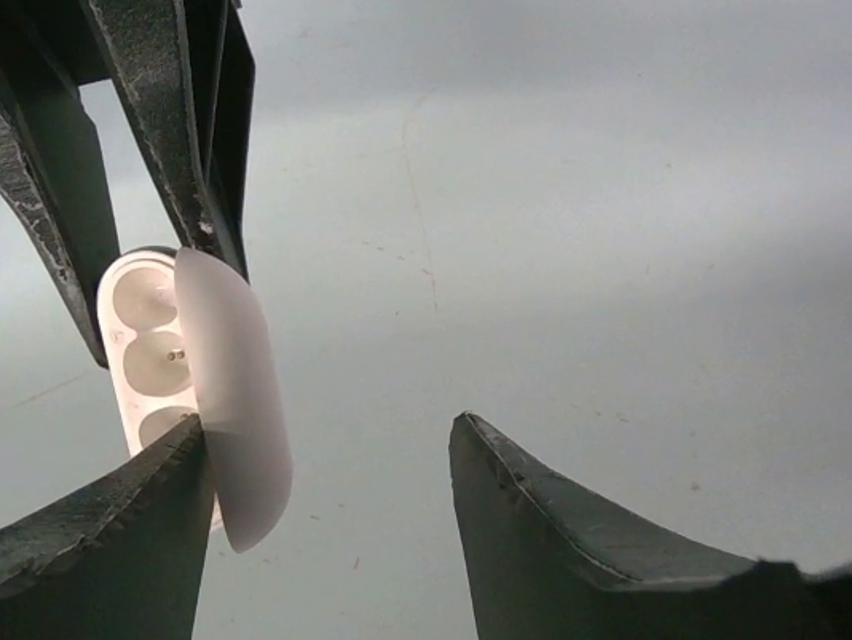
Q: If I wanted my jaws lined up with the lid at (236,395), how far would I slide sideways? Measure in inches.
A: Left 0.7 in.
